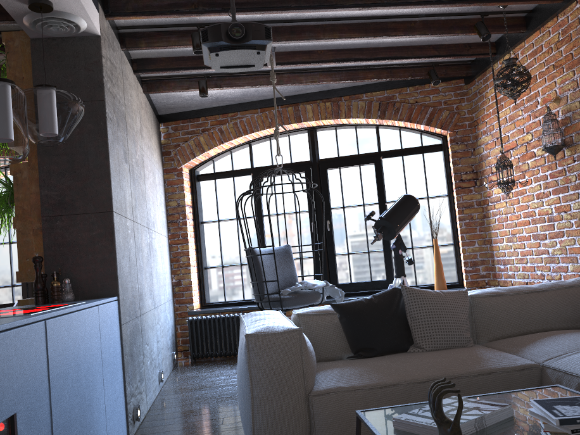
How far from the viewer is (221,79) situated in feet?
17.2

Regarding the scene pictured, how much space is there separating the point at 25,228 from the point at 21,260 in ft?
0.63

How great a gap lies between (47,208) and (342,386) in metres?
2.00

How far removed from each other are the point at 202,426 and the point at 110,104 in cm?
207

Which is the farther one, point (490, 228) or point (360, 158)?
point (360, 158)

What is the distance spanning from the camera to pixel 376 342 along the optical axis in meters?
3.02

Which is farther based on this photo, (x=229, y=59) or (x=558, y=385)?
(x=229, y=59)

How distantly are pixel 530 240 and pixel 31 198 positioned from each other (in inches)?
152

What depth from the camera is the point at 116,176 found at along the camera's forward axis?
3.52 meters

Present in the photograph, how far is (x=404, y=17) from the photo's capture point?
4.26 metres

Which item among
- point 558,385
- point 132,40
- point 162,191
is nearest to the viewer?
point 558,385

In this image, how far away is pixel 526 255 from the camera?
190 inches

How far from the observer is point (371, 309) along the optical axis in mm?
3098

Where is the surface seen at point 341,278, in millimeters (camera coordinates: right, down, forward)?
(4014, 4776, 43524)

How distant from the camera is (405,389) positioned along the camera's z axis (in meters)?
2.52

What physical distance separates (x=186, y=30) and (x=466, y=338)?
2908mm

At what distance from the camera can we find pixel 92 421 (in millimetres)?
2523

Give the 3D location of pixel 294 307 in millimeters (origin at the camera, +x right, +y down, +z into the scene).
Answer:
(38, 704, 4385)

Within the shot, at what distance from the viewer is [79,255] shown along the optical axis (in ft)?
10.8

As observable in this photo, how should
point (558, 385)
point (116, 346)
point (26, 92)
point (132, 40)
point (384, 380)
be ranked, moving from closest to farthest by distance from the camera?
1. point (558, 385)
2. point (384, 380)
3. point (26, 92)
4. point (116, 346)
5. point (132, 40)

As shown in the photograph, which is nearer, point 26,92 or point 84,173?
point 26,92

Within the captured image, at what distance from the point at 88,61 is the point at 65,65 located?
0.13m

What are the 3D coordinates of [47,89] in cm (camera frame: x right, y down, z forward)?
(-119, -63, 279)
